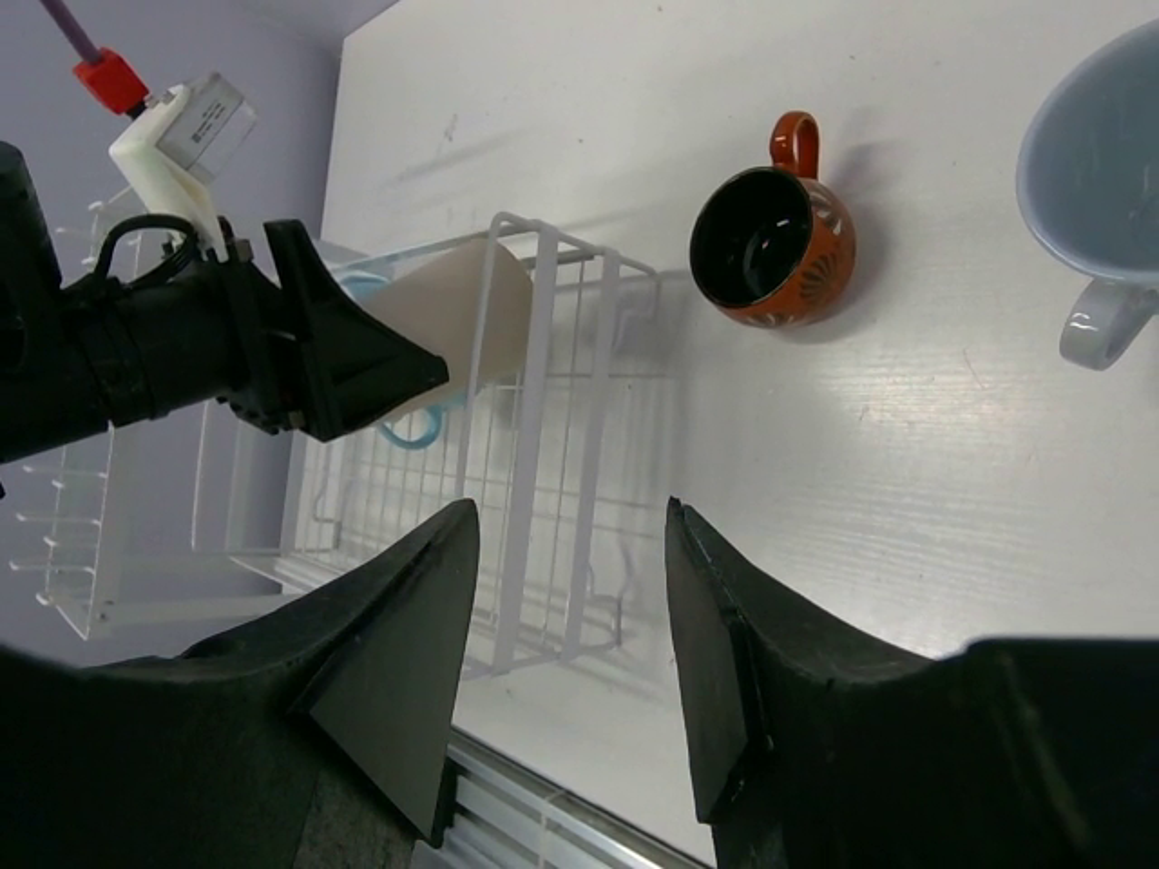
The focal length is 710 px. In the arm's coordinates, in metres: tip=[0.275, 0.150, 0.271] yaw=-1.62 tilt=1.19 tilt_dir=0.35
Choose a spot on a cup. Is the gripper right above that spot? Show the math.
Cup: pixel (774, 239)
Where the gripper would land: (968, 530)
Error right in the picture ≈ -0.084 m
Error up in the picture ≈ 0.162 m
Picture right, in the arm's axes = (cos(yaw), sin(yaw)) = (cos(-1.62), sin(-1.62)) = (-0.049, -0.999)
Picture up, in the arm's axes = (-sin(yaw), cos(yaw)) = (0.999, -0.049)
Move = error right · picture right + error up · picture up = -0.084 · (-0.049, -0.999) + 0.162 · (0.999, -0.049) = (0.166, 0.076) m
New position = tip + move = (0.275, 0.150) + (0.166, 0.076) = (0.441, 0.226) m
Length of the move = √(0.166² + 0.076²) = 0.183 m
Lined up (within 0.02 m)? 0.183 ≥ 0.02, so no
